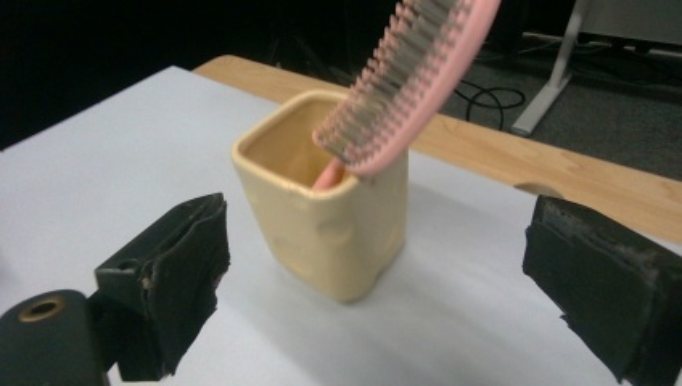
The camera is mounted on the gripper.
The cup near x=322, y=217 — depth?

16.8 centimetres.

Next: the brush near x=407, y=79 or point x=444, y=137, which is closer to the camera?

The brush near x=407, y=79.

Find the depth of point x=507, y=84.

152.0 centimetres.

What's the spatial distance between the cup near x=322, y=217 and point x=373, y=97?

6.2 centimetres.

